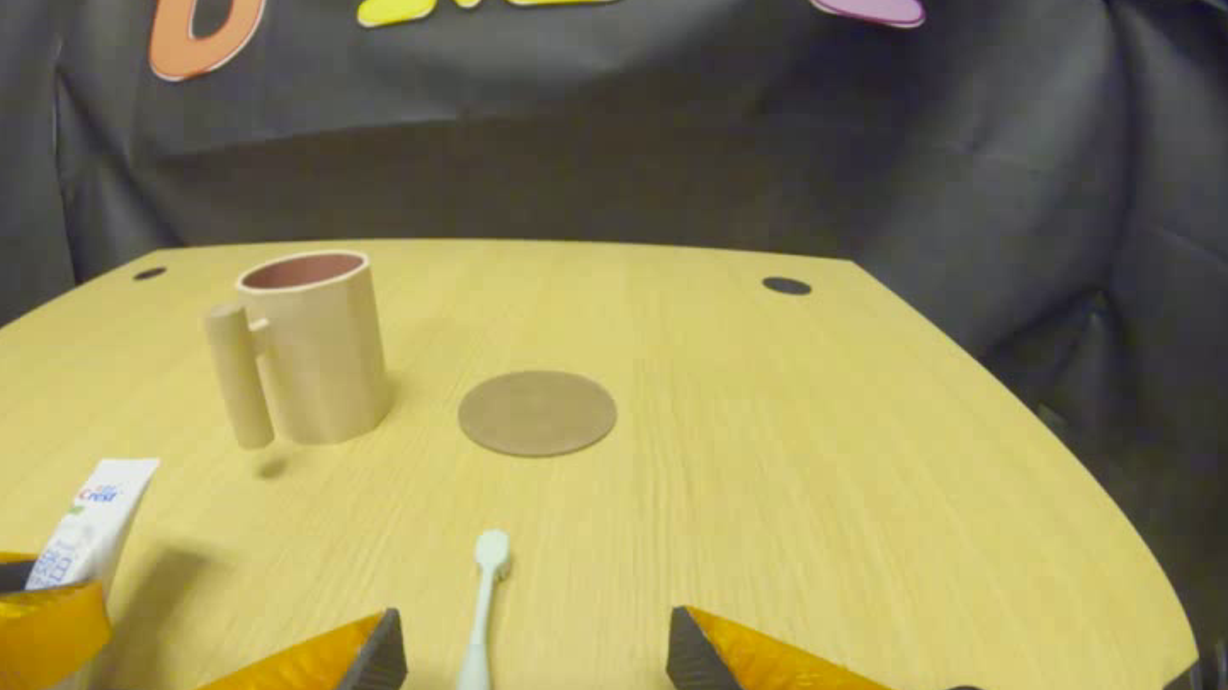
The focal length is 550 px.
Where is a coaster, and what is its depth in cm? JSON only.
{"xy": [533, 412], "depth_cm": 30.0}
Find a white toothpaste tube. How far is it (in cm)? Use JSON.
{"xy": [87, 522], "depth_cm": 13.3}
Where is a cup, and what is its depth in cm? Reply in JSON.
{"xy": [300, 361], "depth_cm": 24.6}
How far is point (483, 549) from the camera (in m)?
0.190
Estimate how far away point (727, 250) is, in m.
0.625
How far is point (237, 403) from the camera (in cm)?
21.8
